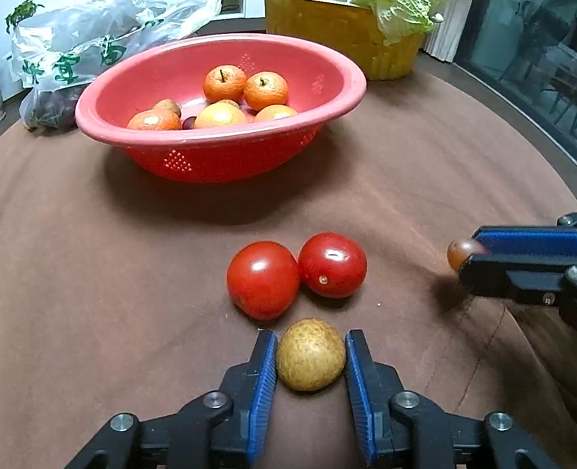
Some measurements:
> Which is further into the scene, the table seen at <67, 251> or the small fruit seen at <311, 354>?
The table
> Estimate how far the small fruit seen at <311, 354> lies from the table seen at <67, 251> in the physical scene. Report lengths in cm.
15.3 centimetres
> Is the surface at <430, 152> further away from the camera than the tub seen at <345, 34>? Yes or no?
No
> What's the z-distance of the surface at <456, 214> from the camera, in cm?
19.0 centimetres
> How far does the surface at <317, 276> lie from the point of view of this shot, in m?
0.130 metres
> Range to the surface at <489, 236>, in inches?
4.7 inches
